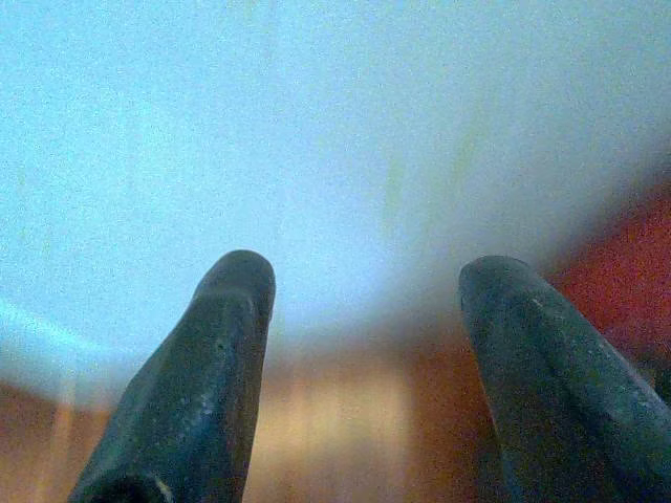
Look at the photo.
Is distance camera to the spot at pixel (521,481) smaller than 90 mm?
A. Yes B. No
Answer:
A.
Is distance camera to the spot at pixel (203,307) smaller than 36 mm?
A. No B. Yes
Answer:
A.
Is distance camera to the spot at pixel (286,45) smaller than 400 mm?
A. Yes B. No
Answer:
A.
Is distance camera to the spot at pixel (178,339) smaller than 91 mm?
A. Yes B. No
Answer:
A.
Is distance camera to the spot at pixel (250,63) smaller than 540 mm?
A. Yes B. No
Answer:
A.
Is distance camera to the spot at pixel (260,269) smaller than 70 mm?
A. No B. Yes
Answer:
A.
